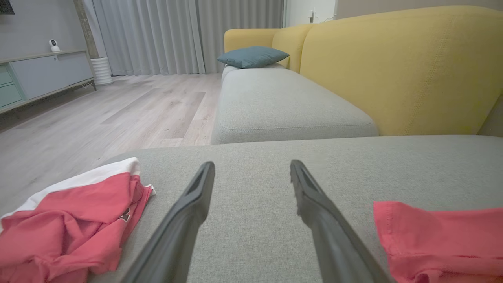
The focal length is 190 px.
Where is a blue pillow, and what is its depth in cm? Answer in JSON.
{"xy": [256, 56], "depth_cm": 158.4}
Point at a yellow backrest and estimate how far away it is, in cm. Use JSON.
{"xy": [409, 62], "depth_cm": 55.6}
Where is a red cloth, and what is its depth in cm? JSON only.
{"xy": [442, 245], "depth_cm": 17.2}
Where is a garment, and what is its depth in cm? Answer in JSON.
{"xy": [67, 231], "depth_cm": 19.0}
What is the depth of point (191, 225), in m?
0.073
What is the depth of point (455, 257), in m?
0.155
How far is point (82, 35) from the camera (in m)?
2.495
